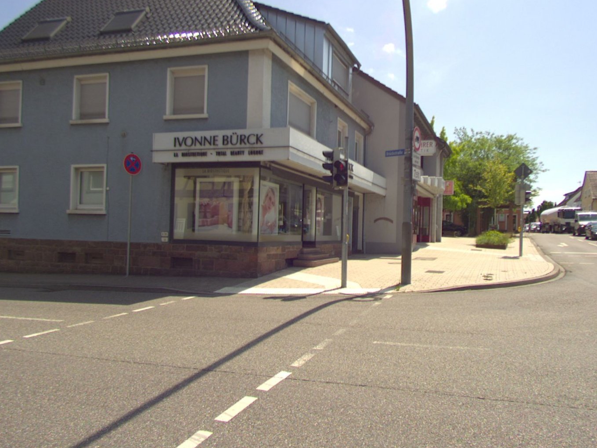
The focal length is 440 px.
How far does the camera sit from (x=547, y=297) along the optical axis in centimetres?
907

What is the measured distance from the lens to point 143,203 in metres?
12.9

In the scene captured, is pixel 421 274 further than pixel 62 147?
No

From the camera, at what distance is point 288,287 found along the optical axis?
1033 centimetres

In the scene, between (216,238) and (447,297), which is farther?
(216,238)

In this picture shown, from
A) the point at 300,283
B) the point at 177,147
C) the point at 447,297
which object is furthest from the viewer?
the point at 177,147

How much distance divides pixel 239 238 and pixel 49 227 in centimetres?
642

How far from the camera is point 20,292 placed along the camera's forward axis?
10804 mm

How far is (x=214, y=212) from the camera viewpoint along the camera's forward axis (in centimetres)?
1282

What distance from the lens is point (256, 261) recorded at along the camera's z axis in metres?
11.8

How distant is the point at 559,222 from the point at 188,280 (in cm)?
5320

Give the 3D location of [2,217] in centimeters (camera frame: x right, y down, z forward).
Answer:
(-960, -22, 1448)

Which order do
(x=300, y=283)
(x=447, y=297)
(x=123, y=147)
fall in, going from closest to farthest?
(x=447, y=297), (x=300, y=283), (x=123, y=147)

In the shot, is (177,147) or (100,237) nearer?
(177,147)

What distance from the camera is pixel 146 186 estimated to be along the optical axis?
12885 millimetres

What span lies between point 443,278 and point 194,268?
22.4 ft

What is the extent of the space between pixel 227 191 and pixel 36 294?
17.4ft

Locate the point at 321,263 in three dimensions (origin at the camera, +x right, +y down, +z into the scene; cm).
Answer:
(77, 122, 1402)

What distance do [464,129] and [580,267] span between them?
30.9 meters

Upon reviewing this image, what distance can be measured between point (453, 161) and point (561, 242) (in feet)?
34.1

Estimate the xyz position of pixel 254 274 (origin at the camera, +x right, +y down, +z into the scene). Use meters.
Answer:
(-1.18, 1.31, 11.72)

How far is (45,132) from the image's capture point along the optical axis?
1405cm

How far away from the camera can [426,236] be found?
25.3 metres
